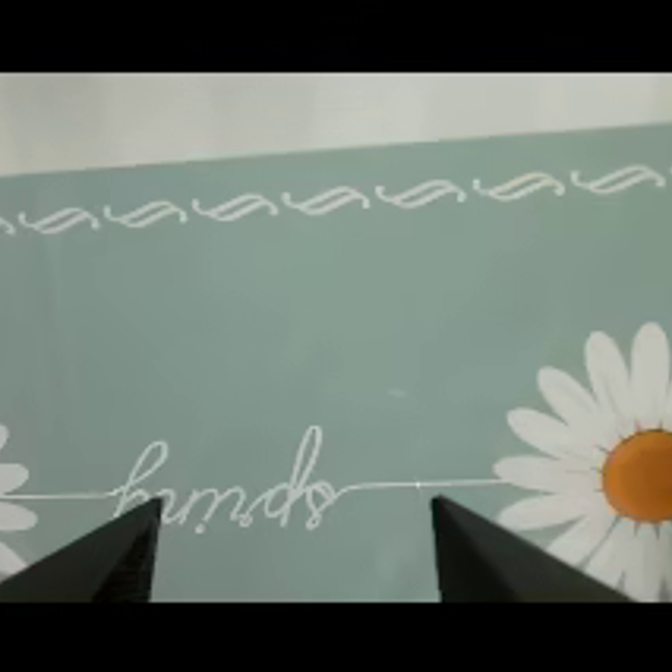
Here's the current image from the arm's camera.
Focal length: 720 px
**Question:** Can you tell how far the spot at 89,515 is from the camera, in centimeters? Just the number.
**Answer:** 30.7

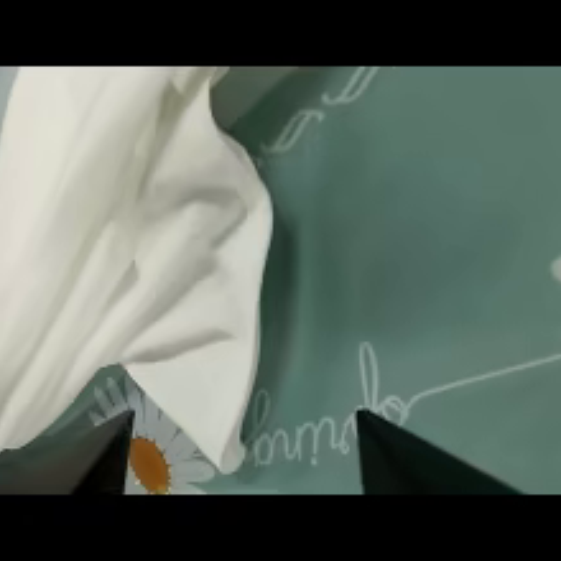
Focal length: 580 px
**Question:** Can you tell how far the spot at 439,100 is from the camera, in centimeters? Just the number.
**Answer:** 20.0

